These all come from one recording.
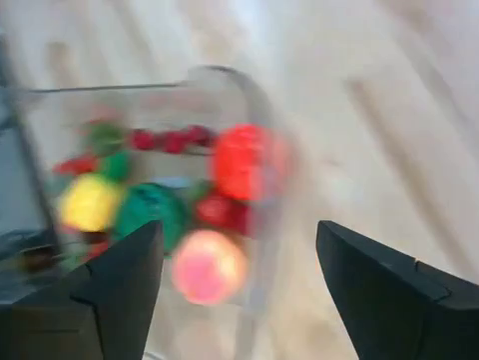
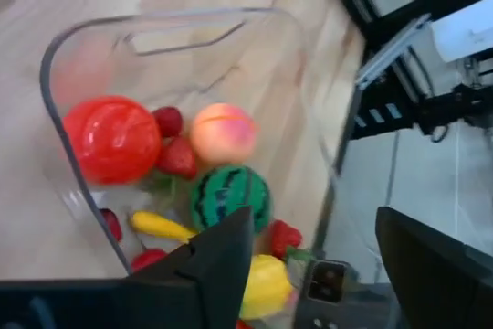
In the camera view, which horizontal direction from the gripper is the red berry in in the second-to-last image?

left

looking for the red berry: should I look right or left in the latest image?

left

